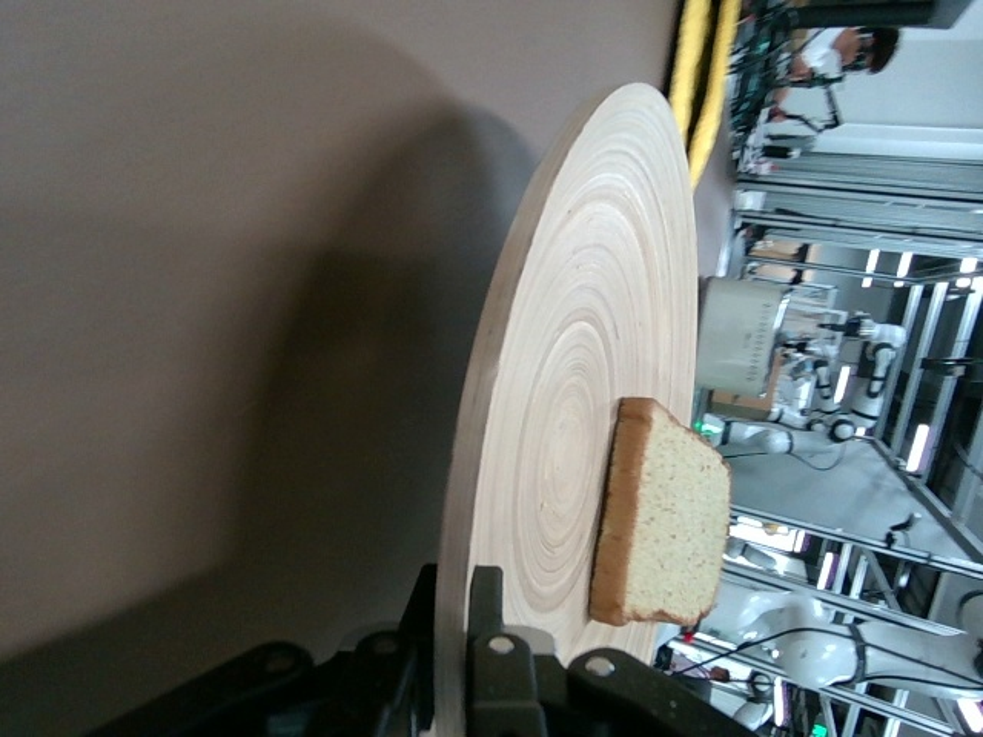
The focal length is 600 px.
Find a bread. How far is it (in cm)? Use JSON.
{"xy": [668, 515], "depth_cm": 30.6}
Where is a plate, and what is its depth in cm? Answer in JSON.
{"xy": [569, 353], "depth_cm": 22.8}
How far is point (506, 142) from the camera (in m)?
0.259
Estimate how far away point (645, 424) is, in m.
0.287
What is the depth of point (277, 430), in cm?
16.1
